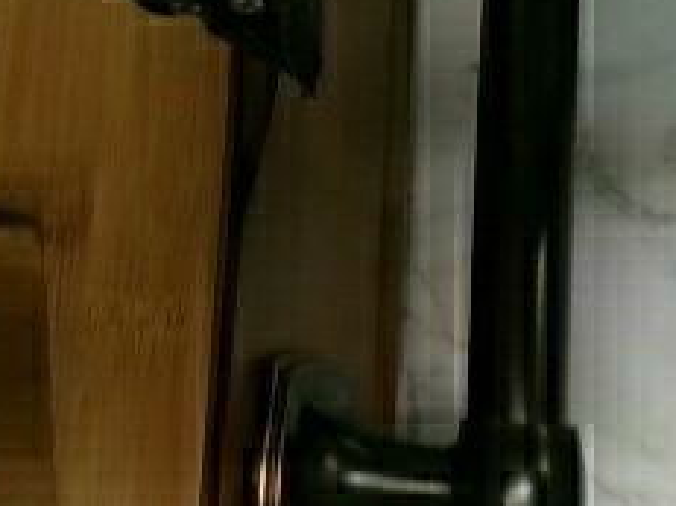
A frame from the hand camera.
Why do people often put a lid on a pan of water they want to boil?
The lid keeps heat in, so the water boils sooner.
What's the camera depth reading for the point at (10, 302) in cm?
16.4
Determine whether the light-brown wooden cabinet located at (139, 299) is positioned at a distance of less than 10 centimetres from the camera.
nope
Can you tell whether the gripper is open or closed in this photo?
No, too little of the gripper can be seen to tell.
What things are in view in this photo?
A dark metal bar with its mount, a brown wooden panel, a pale veined surface, and a dark object at the top
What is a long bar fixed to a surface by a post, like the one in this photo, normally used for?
Holding on to or pulling
